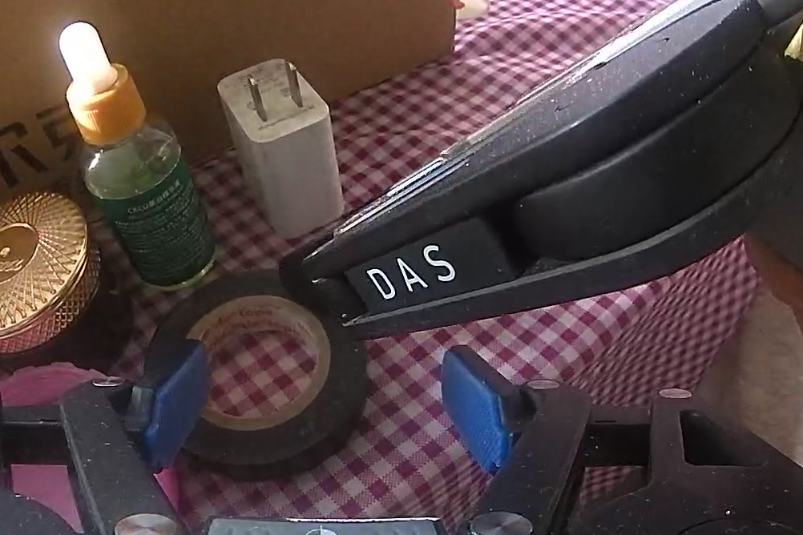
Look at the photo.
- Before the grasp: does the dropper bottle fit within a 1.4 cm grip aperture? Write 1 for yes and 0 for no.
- 0
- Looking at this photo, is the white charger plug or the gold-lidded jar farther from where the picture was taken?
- The white charger plug.
